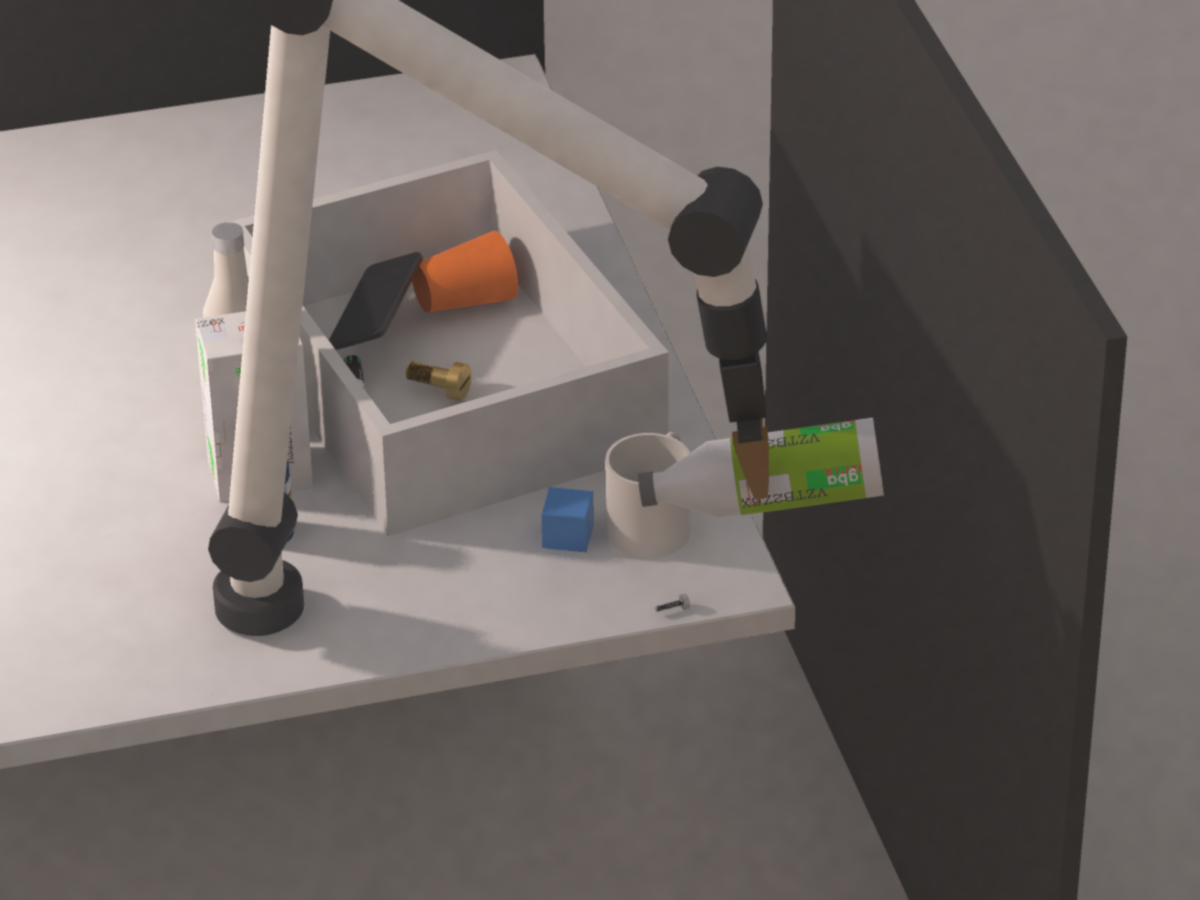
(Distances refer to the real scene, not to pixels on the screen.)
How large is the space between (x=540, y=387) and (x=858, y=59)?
67.3cm

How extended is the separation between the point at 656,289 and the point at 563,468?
177.4 cm

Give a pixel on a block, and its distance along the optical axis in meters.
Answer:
[567,519], 3.628 meters

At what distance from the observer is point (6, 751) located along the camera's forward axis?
11.312ft

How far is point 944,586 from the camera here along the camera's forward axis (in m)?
4.125

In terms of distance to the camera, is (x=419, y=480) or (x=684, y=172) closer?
(x=684, y=172)

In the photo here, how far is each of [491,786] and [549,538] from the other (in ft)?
3.472

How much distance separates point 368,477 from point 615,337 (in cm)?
29.3

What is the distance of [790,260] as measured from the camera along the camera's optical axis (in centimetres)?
454.3

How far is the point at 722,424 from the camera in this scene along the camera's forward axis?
5223mm

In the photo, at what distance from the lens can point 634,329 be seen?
373.3 centimetres

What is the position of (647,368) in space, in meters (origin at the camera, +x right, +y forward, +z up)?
(0.046, 3.702, 0.079)

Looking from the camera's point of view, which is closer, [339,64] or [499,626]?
[499,626]

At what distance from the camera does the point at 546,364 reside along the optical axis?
388.7 cm

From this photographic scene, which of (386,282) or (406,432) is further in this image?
(386,282)

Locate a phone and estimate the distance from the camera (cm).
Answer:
(375, 301), 388.0 cm

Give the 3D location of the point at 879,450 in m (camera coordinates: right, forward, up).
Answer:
(0.312, 4.293, -0.001)

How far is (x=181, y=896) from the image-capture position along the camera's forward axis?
450.4cm

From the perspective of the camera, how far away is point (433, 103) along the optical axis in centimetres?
428.7
